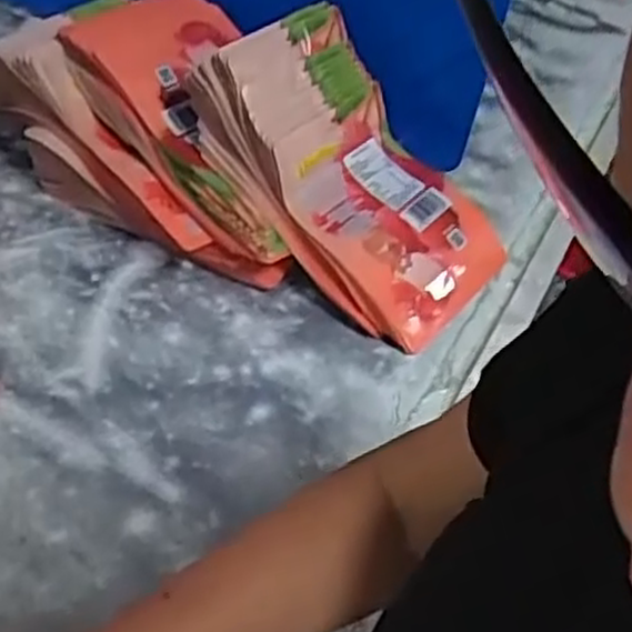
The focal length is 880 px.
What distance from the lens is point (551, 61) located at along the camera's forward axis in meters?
1.015

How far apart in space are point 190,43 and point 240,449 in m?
0.372

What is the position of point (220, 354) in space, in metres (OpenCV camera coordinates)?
(-0.077, 0.031, 0.710)

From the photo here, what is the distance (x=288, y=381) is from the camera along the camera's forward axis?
2.294ft

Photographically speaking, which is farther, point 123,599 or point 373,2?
point 373,2

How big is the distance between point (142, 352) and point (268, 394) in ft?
0.348

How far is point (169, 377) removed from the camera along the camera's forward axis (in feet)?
2.261

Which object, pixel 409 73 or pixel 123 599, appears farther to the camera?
pixel 409 73

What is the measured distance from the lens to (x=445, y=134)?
839 millimetres

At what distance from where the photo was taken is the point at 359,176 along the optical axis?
0.774 metres

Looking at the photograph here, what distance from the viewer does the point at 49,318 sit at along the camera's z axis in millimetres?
711

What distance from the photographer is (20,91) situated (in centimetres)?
75.5

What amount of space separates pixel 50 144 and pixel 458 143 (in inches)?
15.04

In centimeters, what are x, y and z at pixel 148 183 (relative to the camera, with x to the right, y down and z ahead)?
(-14.3, -11.2, 74.0)

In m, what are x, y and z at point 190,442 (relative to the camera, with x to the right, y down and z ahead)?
(-0.093, 0.094, 0.652)

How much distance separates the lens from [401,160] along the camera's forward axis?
820 millimetres

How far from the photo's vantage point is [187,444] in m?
0.650

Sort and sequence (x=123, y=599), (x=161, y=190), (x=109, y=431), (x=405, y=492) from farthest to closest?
1. (x=161, y=190)
2. (x=109, y=431)
3. (x=123, y=599)
4. (x=405, y=492)

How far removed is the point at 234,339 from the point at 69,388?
0.136 meters

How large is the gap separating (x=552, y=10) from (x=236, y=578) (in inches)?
35.94

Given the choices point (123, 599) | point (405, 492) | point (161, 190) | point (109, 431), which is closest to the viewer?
point (405, 492)

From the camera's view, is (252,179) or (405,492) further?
(252,179)

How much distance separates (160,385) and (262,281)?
0.132m
